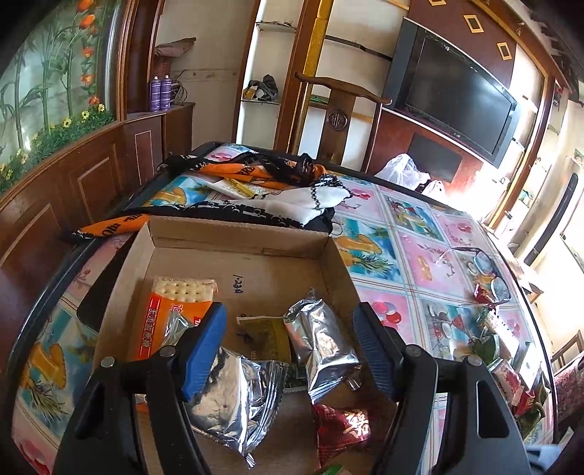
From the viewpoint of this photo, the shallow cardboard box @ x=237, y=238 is 23.3 centimeters away.
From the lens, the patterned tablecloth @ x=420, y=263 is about 30.9 centimeters away.
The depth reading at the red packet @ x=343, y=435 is 10.1 centimeters.
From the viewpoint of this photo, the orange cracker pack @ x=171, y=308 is 15.4 centimeters away.
